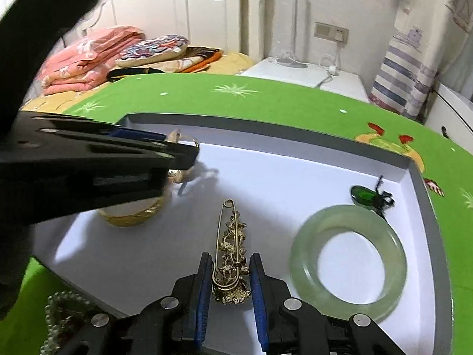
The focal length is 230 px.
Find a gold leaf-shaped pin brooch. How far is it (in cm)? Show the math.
Pixel: (229, 249)
Endpoints: (215, 253), (246, 250)
Size in the image = sqrt((246 - 215)**2 + (253 - 250)**2) = 31 px
Actual size ~ 1.8 cm
Depth = focal length * actual size / size in the image = 230 * 1.8 / 31 = 13.4 cm
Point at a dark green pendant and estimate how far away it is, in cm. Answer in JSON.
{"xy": [361, 195], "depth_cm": 15.8}
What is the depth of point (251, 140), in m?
0.199
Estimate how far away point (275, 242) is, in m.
0.144
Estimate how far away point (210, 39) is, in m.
1.050
